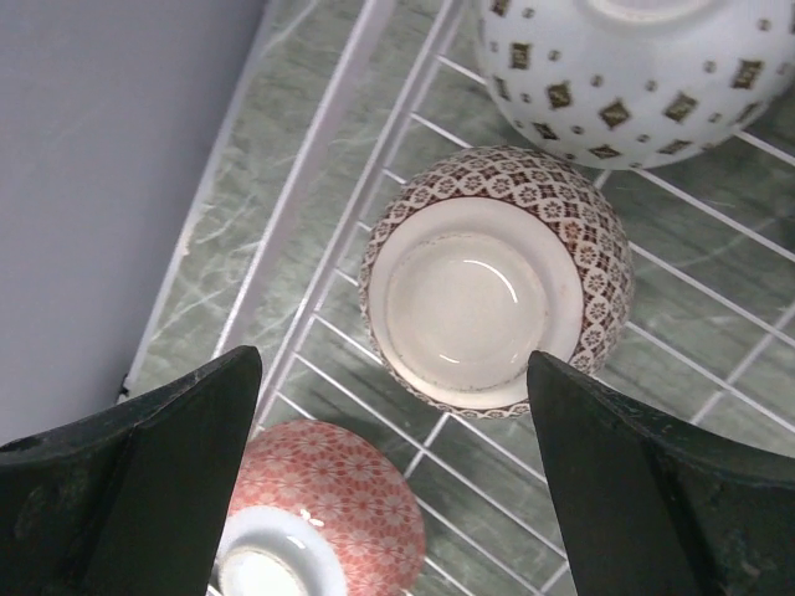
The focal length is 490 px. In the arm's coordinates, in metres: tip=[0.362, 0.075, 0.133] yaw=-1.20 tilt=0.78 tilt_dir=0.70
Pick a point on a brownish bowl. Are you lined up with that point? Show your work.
Brownish bowl: pixel (491, 279)
Spot straight below the gripper: (426, 342)
Gap right in the image ≈ 0.023 m
Gap up in the image ≈ 0.023 m
Image right, in the arm's axes = (cos(yaw), sin(yaw)) = (cos(-1.20), sin(-1.20)) = (0.362, -0.932)
Image up, in the arm's axes = (-sin(yaw), cos(yaw)) = (0.932, 0.362)
Move = gap right × image right + gap up × image up = 0.023 × (0.362, -0.932) + 0.023 × (0.932, 0.362) = (0.030, -0.013) m
New position = tip + move = (0.362, 0.075) + (0.030, -0.013) = (0.392, 0.062) m
Distance to move = √(0.030² + (-0.013)²) = 0.033 m
Lined up (within 0.02 m)? 0.033 ≥ 0.02, so no
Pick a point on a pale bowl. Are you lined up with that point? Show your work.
Pale bowl: pixel (634, 75)
Spot straight below the gripper: (426, 342)
Gap right in the image ≈ 0.065 m
Gap up in the image ≈ 0.086 m
Image right, in the arm's axes = (cos(yaw), sin(yaw)) = (cos(-1.20), sin(-1.20)) = (0.362, -0.932)
Image up, in the arm's axes = (-sin(yaw), cos(yaw)) = (0.932, 0.362)
Move = gap right × image right + gap up × image up = 0.065 × (0.362, -0.932) + 0.086 × (0.932, 0.362) = (0.104, -0.029) m
New position = tip + move = (0.362, 0.075) + (0.104, -0.029) = (0.466, 0.046) m
Distance to move = √(0.104² + (-0.029)²) = 0.108 m
Lined up (within 0.02 m)? 0.108 ≥ 0.02, so no
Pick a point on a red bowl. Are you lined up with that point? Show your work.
Red bowl: pixel (317, 523)
Spot straight below the gripper: (426, 342)
Gap right in the image ≈ -0.054 m
Gap up in the image ≈ -0.092 m
Image right, in the arm's axes = (cos(yaw), sin(yaw)) = (cos(-1.20), sin(-1.20)) = (0.362, -0.932)
Image up, in the arm's axes = (-sin(yaw), cos(yaw)) = (0.932, 0.362)
Move = gap right × image right + gap up × image up = -0.054 × (0.362, -0.932) + (-0.092) × (0.932, 0.362) = (-0.105, 0.017) m
New position = tip + move = (0.362, 0.075) + (-0.105, 0.017) = (0.257, 0.092) m
Distance to move = √((-0.105)² + 0.017²) = 0.106 m
Lined up (within 0.02 m)? 0.106 ≥ 0.02, so no
